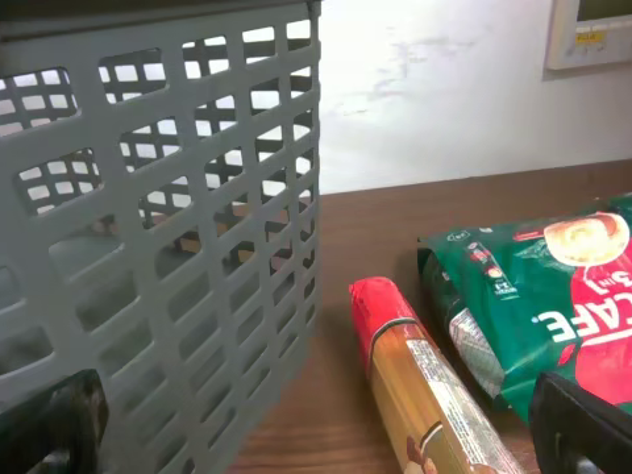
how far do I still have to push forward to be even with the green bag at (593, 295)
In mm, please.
168 millimetres.
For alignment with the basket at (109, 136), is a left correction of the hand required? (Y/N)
Y.
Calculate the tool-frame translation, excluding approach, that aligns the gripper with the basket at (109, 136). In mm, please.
63 millimetres left, 45 millimetres up.
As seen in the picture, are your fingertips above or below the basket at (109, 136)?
Below.
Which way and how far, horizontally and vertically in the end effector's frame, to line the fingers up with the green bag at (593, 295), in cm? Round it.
18 centimetres right, 8 centimetres down.
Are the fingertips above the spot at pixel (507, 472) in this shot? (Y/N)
Y.
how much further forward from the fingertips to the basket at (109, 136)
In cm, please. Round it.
6 centimetres.
